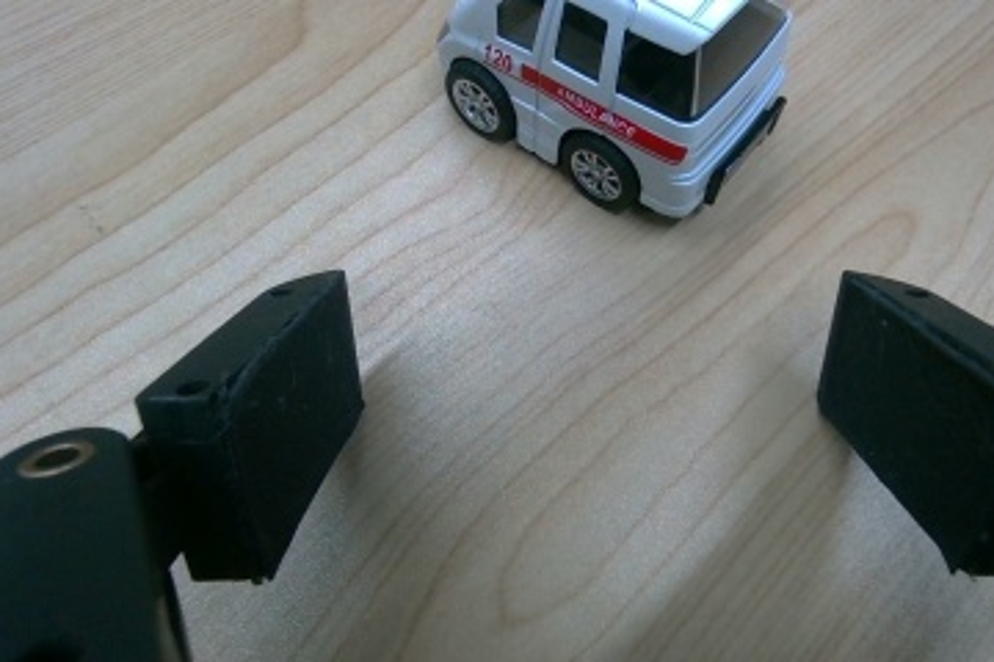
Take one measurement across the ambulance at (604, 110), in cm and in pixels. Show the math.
Actual span: about 6.3 cm
Opposite edges: (456, 110), (782, 110)
Apparent span = 782 - 456 = 326 px
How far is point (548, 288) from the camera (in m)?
0.112
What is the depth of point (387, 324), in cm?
10.9
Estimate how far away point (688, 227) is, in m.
0.118
